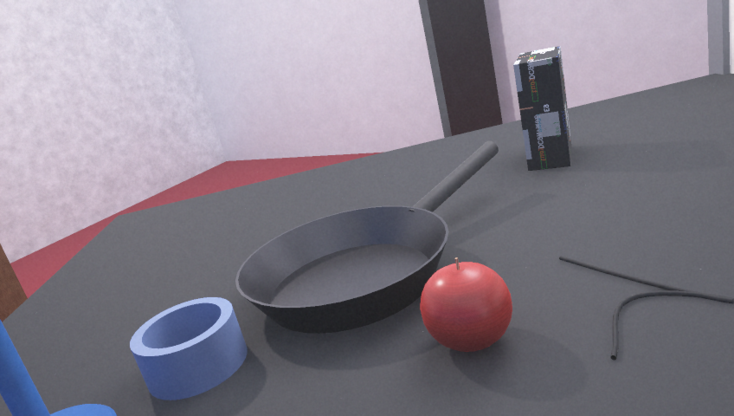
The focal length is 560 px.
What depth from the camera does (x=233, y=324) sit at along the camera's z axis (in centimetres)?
53.3

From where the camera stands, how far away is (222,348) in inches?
20.26

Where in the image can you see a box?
(544, 108)

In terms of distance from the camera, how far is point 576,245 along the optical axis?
1.975 ft

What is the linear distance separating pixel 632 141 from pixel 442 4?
2095 millimetres

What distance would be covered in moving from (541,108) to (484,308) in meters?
0.46

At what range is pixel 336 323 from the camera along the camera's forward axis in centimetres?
54.0

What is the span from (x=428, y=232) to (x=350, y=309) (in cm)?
17.2

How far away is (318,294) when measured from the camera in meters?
0.63

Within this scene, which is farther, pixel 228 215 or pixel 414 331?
pixel 228 215

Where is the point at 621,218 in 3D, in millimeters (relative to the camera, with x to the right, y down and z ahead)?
(288, 12, 636)

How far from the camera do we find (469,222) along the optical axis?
72.5 centimetres

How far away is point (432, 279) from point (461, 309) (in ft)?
0.14

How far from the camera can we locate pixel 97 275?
866mm

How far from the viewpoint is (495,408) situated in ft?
1.33

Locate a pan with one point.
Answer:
(353, 261)

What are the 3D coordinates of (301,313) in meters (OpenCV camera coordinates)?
(-0.061, 0.099, 0.529)

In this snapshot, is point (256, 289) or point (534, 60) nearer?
point (256, 289)
